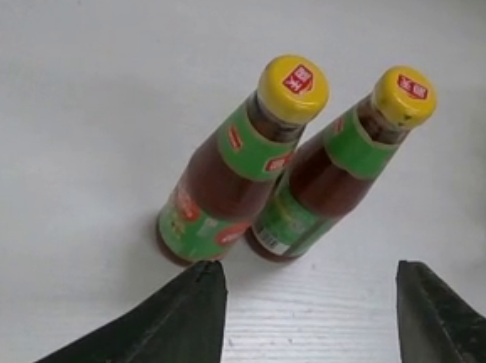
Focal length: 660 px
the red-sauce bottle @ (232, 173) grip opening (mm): 43
